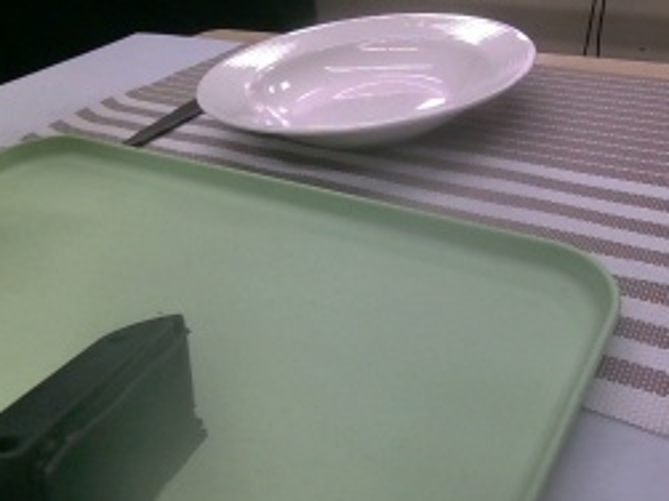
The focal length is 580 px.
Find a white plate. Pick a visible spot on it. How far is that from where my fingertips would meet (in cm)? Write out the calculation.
Where the fingertips would meet: pixel (455, 331), depth ≈ 11.2 cm
White plate: pixel (358, 81), depth ≈ 41.3 cm
Forward = object depth − fingertip depth = 41.3 − 11.2 = 30.1 cm
Right of the fingertips ≈ -4.5 cm
Down from the fingertips ≈ -16.1 cm
Straight-line distance = √(forward² + right² + down²) = √(30.1² + (-4.5)² + (-16.1)²) = 34.4 cm
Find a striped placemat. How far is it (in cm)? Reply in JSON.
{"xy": [595, 163], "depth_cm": 30.4}
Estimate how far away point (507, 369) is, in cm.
19.6
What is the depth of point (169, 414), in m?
0.082
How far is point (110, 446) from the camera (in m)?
0.069
